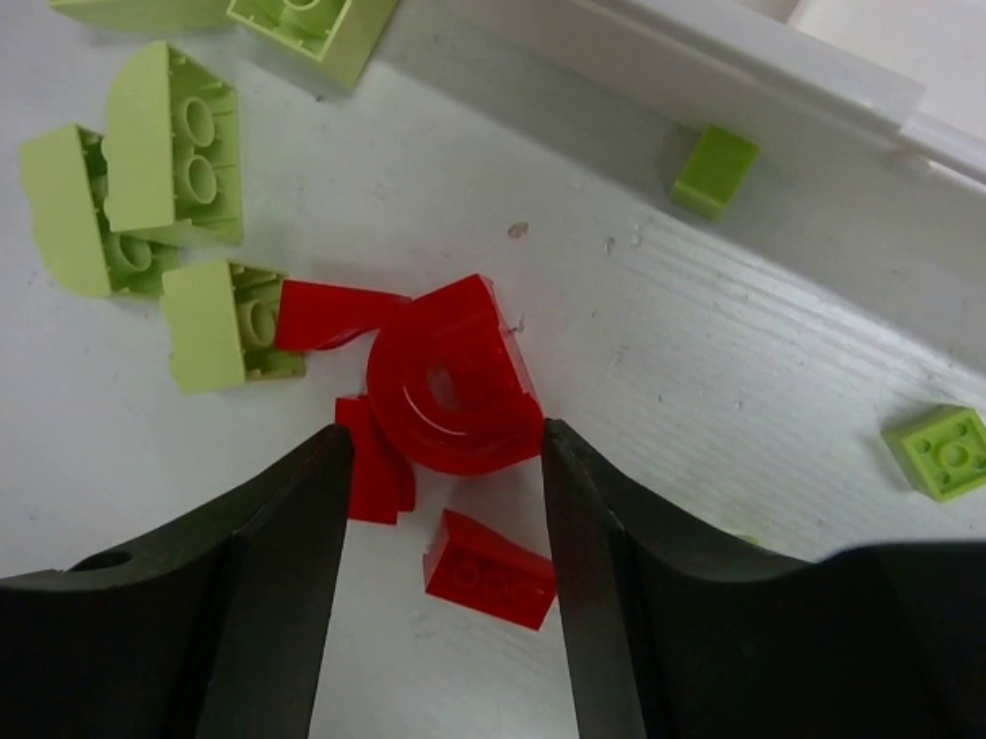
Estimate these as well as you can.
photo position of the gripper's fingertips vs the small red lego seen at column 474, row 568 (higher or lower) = Higher
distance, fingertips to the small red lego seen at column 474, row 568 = 3.6 centimetres
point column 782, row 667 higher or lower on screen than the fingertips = Lower
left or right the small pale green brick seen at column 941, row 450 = Right
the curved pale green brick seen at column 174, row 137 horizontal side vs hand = Left
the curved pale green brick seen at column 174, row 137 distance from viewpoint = 16.6 centimetres
